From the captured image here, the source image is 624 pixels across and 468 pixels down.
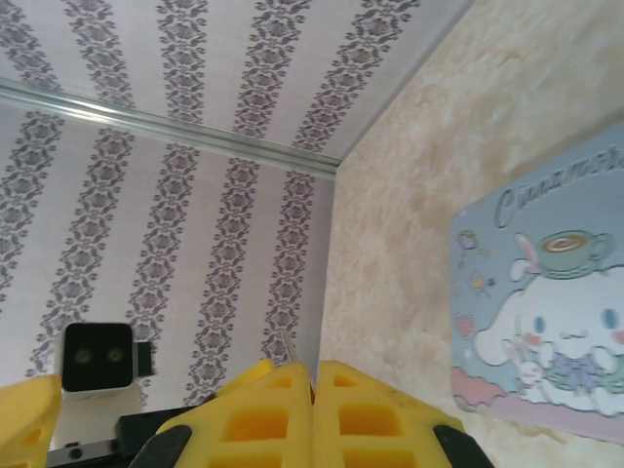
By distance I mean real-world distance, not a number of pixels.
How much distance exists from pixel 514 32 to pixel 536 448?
352mm

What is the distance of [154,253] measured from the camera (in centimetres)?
76.2

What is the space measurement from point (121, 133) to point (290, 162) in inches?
14.25

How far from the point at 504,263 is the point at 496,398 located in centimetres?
7.3

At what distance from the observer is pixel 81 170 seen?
2.490ft

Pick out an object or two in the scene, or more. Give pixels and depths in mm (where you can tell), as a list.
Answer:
- key (291,346)
- tin (545,293): 185 mm

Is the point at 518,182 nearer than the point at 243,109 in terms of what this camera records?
Yes

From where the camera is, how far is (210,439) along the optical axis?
0.061 m

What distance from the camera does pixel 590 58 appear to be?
0.272 m

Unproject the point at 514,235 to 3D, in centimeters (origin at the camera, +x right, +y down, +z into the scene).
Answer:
(11.2, -0.2, 21.1)

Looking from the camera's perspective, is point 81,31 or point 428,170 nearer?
point 428,170

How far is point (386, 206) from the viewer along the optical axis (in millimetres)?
568

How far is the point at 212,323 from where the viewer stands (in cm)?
76.1

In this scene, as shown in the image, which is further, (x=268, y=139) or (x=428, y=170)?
(x=268, y=139)

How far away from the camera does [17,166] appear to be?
2.387ft

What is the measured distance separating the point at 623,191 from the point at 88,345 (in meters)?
0.288

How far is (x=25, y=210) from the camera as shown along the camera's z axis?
0.714 m

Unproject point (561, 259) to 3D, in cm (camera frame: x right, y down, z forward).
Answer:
(11.8, 1.0, 18.0)
